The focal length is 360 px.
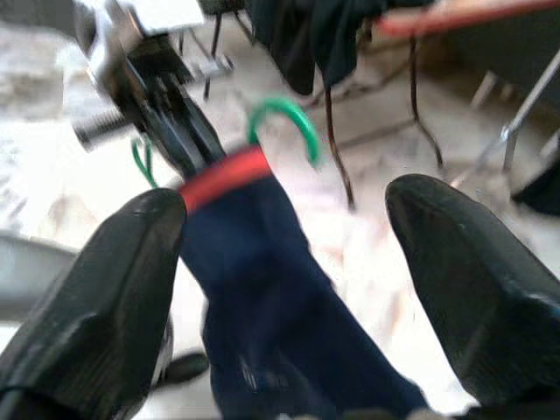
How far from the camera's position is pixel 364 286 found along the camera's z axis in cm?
99.4

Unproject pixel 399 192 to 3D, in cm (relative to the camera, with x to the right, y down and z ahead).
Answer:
(3.2, -0.4, 9.5)

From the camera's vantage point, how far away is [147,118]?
220 mm

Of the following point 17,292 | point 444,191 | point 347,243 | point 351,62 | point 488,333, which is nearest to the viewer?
point 488,333

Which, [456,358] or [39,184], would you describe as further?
[39,184]

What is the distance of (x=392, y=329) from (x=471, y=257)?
94.0 centimetres

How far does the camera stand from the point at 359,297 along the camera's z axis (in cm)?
97.4

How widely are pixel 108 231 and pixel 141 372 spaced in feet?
0.095

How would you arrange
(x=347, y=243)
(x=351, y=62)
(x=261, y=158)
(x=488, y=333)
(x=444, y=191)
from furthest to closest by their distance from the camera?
(x=347, y=243), (x=351, y=62), (x=261, y=158), (x=444, y=191), (x=488, y=333)

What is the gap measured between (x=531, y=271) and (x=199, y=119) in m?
0.200

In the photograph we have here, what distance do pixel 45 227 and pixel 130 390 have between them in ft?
3.802

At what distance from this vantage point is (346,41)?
0.761 m

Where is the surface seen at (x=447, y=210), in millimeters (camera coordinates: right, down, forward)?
(35, 1, 74)

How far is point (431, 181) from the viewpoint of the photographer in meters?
0.097

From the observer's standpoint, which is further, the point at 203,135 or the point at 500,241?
the point at 203,135

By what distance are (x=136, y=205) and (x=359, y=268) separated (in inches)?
39.46

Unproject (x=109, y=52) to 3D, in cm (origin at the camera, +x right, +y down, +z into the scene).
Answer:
(-9.7, -8.7, 19.7)

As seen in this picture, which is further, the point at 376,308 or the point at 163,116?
the point at 376,308

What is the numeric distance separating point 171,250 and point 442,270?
0.195ft

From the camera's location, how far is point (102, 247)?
0.220 ft

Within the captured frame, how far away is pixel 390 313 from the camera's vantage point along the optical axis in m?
0.939

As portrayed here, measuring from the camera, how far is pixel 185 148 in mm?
218

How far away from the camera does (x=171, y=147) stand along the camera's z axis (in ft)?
0.714
